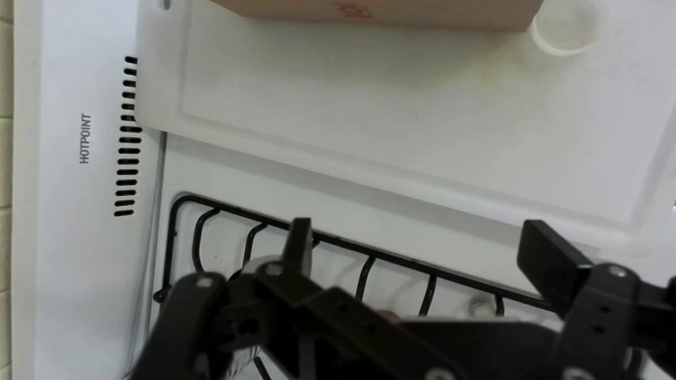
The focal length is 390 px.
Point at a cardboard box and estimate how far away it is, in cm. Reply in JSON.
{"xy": [500, 16], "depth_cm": 23.3}
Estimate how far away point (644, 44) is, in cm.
24.0
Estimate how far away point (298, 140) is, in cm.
32.6
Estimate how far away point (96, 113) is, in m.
0.353
